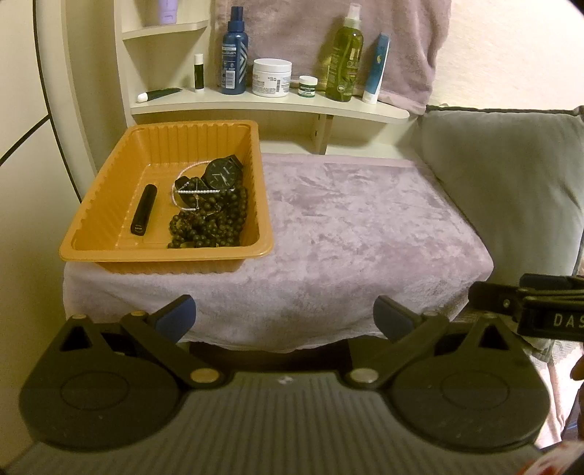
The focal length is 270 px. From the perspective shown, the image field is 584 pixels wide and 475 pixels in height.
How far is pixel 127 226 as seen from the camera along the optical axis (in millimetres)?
315

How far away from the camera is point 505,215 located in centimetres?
32.6

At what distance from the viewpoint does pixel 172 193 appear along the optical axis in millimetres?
356

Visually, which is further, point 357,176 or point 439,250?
point 357,176

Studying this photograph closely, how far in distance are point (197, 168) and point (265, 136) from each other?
0.165 meters

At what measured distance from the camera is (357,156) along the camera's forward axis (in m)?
0.505

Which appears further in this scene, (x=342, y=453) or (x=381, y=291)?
(x=381, y=291)

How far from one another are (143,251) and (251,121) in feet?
0.915

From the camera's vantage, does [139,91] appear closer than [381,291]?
No

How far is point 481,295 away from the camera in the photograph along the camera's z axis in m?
0.153

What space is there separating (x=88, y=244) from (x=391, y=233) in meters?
0.383

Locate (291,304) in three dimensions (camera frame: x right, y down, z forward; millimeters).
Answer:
(4, 77, 300)

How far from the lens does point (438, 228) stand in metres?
0.378

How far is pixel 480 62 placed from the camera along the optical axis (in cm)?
43.5

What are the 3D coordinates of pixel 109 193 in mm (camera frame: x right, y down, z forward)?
(-228, -55, 290)

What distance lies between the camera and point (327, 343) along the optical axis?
35.4 centimetres

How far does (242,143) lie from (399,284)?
313mm

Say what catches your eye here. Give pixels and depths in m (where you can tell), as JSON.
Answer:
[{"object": "pearl bracelet", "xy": [181, 192]}, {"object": "white jar", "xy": [272, 76], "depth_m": 0.376}, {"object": "green spray bottle", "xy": [345, 61], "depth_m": 0.376}, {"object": "lilac towel", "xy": [358, 227], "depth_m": 0.359}, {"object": "orange plastic tray", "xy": [109, 204], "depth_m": 0.289}, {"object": "cream shelf", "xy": [270, 104], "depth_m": 0.391}]
